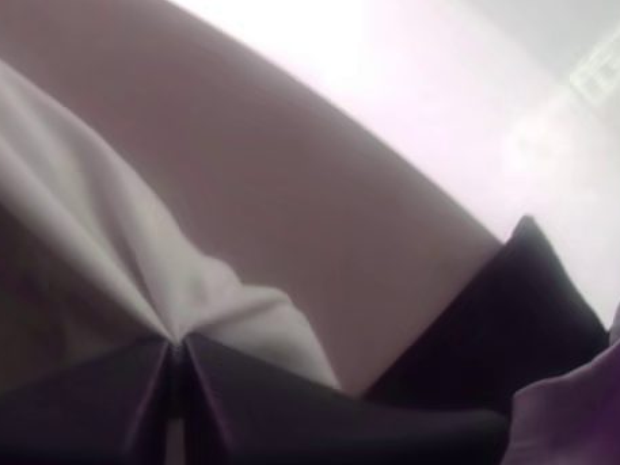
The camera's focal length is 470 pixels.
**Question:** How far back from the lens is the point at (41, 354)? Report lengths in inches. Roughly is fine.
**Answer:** 6 inches

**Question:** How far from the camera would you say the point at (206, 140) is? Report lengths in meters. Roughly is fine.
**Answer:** 0.22 meters

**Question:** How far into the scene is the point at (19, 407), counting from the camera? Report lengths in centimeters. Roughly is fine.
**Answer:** 5 centimeters

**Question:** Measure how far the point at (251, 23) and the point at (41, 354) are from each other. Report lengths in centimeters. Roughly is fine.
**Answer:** 21 centimeters

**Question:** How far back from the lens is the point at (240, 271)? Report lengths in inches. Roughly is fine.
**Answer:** 8 inches

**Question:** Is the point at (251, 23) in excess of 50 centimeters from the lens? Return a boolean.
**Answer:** false

